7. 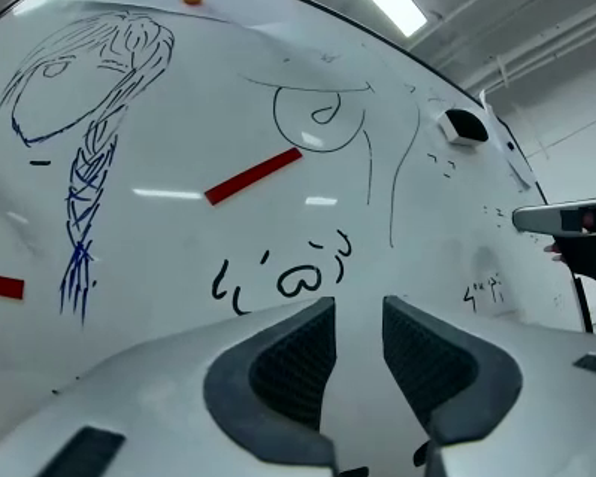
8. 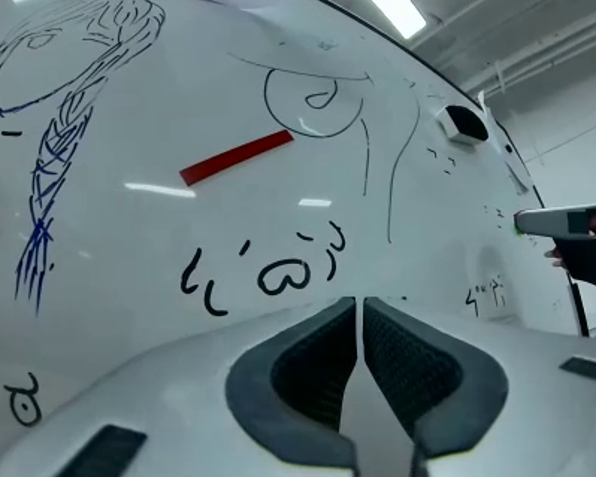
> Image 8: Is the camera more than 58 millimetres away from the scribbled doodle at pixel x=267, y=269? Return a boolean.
True
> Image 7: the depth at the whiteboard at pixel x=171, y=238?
About 129 millimetres
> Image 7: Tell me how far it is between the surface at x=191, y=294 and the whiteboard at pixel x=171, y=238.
About 33 millimetres
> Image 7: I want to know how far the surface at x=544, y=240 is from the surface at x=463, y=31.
About 2562 millimetres
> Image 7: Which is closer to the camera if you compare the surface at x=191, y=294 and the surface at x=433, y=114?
The surface at x=191, y=294
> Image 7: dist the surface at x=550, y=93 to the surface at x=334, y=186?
About 2774 millimetres
